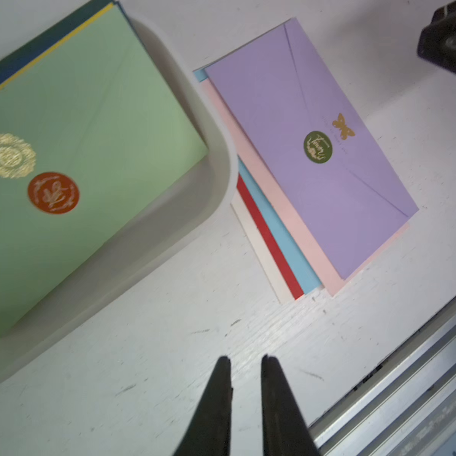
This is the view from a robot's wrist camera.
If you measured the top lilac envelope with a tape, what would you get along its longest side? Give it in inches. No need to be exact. 9 inches.
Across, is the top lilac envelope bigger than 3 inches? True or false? True.
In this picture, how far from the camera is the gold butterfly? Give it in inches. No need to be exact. 10 inches.
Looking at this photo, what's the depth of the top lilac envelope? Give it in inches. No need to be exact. 10 inches.
